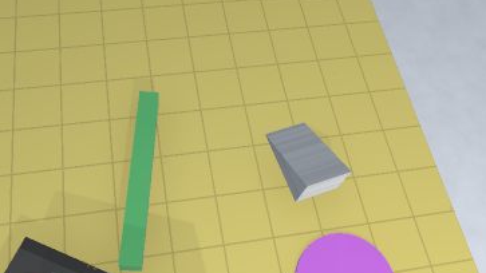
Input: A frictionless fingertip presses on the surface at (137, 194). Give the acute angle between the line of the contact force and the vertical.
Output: 0 deg
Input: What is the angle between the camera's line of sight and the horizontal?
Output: 64 deg
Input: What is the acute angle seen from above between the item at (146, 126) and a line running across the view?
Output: 90 deg
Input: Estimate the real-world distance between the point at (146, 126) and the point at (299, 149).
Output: 16.4 centimeters
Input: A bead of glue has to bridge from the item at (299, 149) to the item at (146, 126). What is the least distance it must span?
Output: 12.2 centimeters
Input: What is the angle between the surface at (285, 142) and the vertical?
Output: 59 deg
